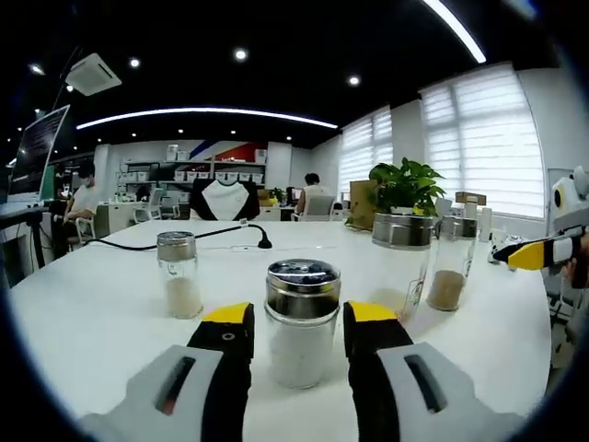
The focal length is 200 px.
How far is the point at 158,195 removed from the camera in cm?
248.6

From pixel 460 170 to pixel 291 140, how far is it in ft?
14.665

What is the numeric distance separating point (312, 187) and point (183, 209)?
3.330 m

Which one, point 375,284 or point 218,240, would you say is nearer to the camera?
point 375,284

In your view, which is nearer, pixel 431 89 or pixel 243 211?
pixel 243 211

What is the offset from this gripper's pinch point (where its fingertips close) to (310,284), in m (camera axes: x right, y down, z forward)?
(0.007, -0.019, -0.035)

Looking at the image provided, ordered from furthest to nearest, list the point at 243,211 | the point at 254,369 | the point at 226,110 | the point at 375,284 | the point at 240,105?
the point at 240,105 > the point at 226,110 > the point at 243,211 > the point at 375,284 > the point at 254,369

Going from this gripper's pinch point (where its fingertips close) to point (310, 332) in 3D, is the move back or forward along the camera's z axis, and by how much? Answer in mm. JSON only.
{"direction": "back", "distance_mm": 34}

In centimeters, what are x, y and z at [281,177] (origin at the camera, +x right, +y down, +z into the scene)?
(-53.8, -112.9, 513.1)

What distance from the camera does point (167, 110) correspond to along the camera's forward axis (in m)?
2.644

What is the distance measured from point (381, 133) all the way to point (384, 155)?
42.0cm

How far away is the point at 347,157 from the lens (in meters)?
3.995

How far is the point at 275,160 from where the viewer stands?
5.088 m

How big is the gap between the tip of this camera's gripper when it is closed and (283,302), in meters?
0.034

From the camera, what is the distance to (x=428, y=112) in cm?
198.1

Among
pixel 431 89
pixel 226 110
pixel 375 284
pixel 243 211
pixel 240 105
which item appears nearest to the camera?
pixel 375 284

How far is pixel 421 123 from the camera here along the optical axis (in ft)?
6.953

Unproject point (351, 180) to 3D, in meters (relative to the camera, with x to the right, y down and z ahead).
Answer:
(1.042, -0.815, 3.893)

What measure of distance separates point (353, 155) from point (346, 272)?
12.633 ft

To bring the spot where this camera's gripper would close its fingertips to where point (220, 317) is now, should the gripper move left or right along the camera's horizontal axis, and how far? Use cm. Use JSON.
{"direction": "left", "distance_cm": 3.8}

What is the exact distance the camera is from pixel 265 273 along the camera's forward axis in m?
0.322

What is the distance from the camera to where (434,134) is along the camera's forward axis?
1.963 meters

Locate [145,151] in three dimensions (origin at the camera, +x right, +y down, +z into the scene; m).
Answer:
(-4.214, -1.835, 3.758)

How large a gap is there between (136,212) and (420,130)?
4490 mm

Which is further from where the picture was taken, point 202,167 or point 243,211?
point 202,167

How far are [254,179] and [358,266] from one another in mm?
4778

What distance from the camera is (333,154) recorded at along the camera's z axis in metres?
4.518
